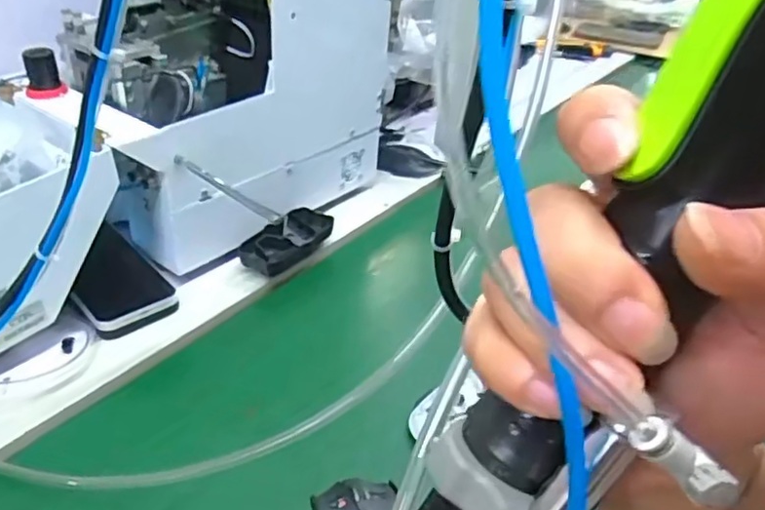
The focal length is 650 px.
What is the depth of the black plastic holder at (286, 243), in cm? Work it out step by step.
Edge pixels: (246, 268), (330, 215)
Real span: about 10.1 cm
Span in pixels = sqrt((330 - 246)^2 + (268 - 215)^2) = 99 px
Distance = focal length * real span / span in pixels = 650 * 10.1 / 99 = 66.3 cm
